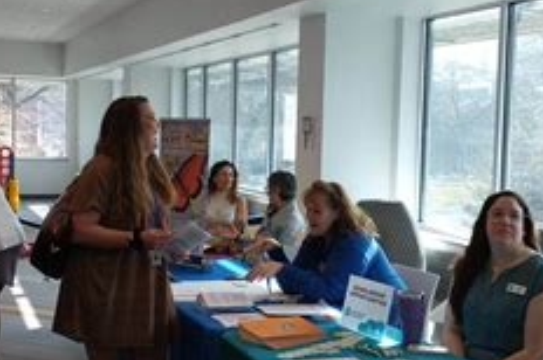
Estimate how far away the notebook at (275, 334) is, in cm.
273.6
